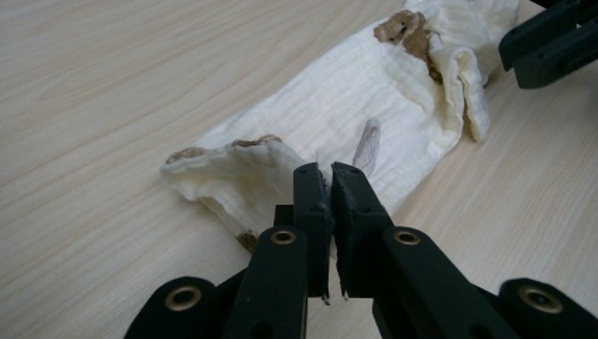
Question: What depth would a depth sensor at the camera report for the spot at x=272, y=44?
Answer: 24.2 centimetres.

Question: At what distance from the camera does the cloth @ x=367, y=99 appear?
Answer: 20.0 centimetres.

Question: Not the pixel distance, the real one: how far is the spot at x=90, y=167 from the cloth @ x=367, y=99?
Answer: 17.2 centimetres.

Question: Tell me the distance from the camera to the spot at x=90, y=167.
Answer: 17.5 centimetres.

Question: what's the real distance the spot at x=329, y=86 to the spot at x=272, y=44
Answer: 7.1 centimetres.

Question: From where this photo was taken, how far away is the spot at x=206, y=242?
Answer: 15.8 centimetres.

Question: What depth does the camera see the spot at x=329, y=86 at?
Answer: 20.4 centimetres.

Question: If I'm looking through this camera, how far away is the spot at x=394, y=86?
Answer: 20.5 centimetres.

